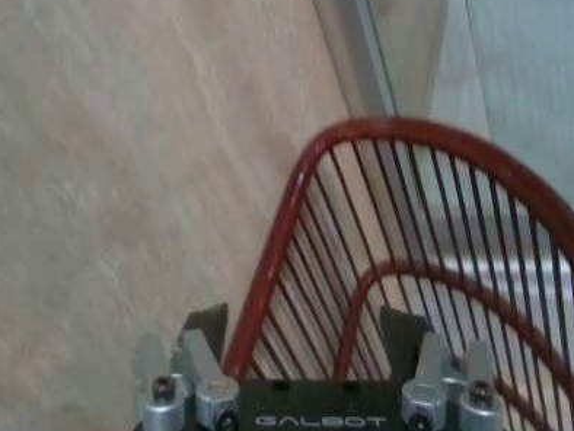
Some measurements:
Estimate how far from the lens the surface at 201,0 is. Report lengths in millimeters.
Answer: 289 mm.
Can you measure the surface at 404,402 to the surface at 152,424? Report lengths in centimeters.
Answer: 6.5 cm.
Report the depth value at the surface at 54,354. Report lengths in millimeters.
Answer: 209 mm.
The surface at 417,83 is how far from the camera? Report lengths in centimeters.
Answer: 44.5 cm.
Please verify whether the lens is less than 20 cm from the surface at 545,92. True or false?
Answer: False.
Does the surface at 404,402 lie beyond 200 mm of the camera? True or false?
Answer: False.
